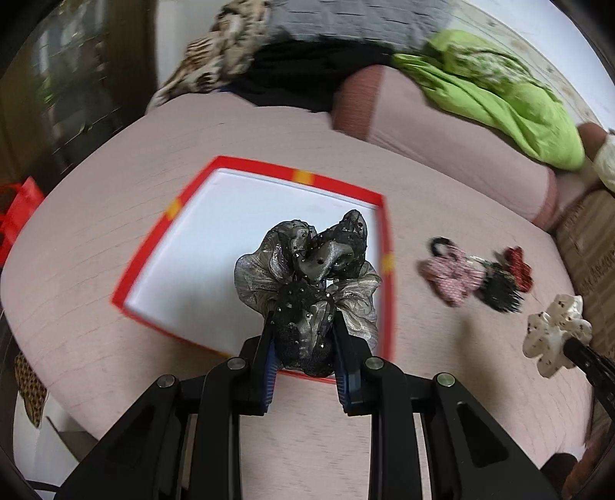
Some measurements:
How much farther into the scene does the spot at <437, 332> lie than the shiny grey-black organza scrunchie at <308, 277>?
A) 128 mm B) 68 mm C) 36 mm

A

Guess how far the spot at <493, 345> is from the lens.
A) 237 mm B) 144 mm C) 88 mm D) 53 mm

A

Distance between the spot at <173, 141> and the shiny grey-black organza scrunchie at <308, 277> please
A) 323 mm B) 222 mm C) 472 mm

C

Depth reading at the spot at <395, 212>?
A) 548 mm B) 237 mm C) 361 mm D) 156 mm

C

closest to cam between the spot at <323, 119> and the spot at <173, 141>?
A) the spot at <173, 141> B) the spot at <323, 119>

A

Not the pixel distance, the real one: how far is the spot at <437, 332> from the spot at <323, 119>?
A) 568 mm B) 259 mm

A

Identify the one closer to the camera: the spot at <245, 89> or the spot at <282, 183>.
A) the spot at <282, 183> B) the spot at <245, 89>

A

